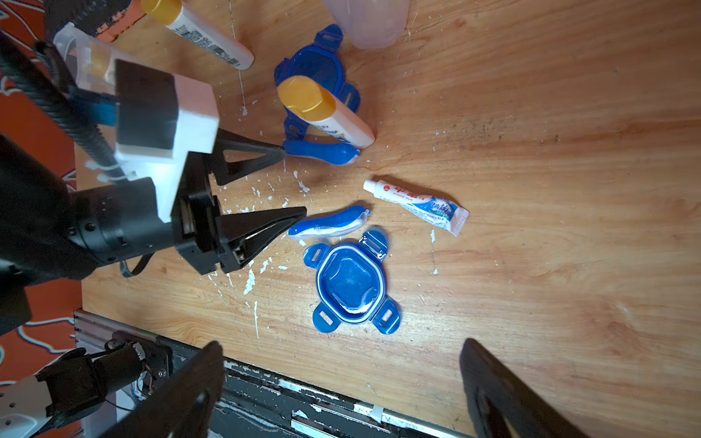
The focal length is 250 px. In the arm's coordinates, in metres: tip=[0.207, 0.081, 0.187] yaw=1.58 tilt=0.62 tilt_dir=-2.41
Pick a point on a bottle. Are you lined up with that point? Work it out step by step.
Bottle: at (307, 99)
Spot straight below the gripper: (418, 264)
Error right in the image ~ -0.055 m
Error up in the image ~ 0.124 m
Image right, in the arm's axes = (cos(yaw), sin(yaw)) = (cos(1.58), sin(1.58)) = (-0.009, 1.000)
Image up, in the arm's axes = (-sin(yaw), cos(yaw)) = (-1.000, -0.009)
Move = error right * image right + error up * image up = -0.055 * (-0.009, 1.000) + 0.124 * (-1.000, -0.009) = (-0.124, -0.056) m
Target = tip + move = (0.207, 0.081) + (-0.124, -0.056) = (0.083, 0.025) m
Length of the move = sqrt((-0.124)**2 + (-0.056)**2) = 0.136 m
Lined up (within 0.02 m)? 0.136 >= 0.02, so no
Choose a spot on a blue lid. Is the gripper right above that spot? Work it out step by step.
Blue lid: at (351, 280)
Spot straight below the gripper: (418, 264)
Error right in the image ~ -0.074 m
Error up in the image ~ -0.023 m
Image right, in the arm's axes = (cos(yaw), sin(yaw)) = (cos(1.58), sin(1.58)) = (-0.009, 1.000)
Image up, in the arm's axes = (-sin(yaw), cos(yaw)) = (-1.000, -0.009)
Move = error right * image right + error up * image up = -0.074 * (-0.009, 1.000) + (-0.023) * (-1.000, -0.009) = (0.024, -0.074) m
Target = tip + move = (0.207, 0.081) + (0.024, -0.074) = (0.231, 0.007) m
Length of the move = sqrt(0.024**2 + (-0.074)**2) = 0.078 m
Lined up (within 0.02 m)? 0.078 >= 0.02, so no
